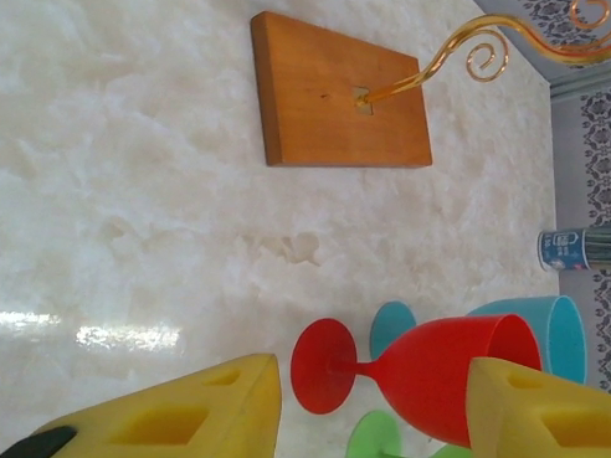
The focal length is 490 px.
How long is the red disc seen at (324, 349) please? Approximately 75 mm.
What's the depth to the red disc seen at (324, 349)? Approximately 399 mm.
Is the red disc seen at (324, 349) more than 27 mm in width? Yes.
